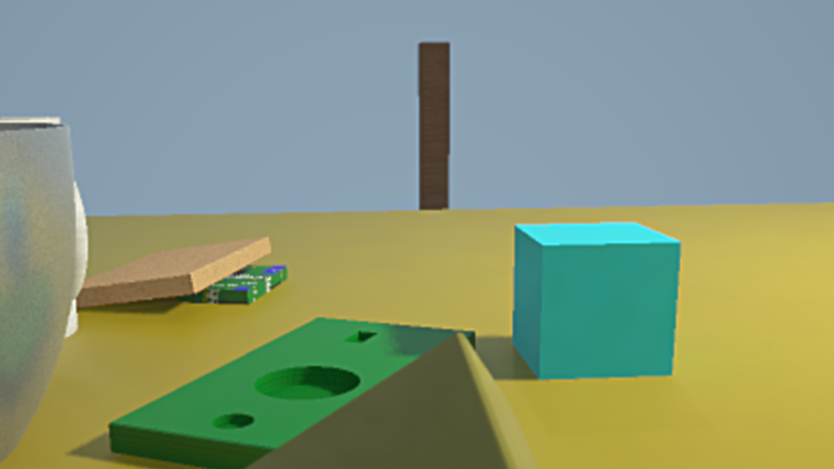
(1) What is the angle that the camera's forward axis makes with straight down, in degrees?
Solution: 81
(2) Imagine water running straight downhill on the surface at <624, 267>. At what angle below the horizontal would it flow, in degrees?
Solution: 90
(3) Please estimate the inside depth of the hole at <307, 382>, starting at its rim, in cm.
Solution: 0.7
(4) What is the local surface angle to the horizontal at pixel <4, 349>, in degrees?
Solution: 75
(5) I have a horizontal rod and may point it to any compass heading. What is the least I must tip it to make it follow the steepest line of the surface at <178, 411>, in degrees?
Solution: 0
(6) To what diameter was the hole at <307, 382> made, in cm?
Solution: 3.6
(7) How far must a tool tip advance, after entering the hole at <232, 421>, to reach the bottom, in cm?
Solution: 0.3
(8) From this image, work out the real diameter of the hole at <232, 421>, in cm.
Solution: 1.3
